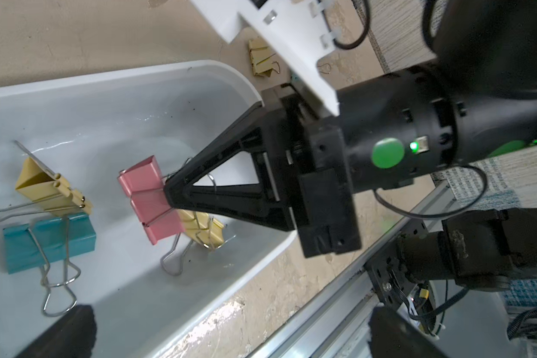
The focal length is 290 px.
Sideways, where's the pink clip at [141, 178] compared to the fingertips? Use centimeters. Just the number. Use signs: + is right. -5.7
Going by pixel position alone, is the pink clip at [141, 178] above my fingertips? yes
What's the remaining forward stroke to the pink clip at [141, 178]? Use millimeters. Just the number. 88
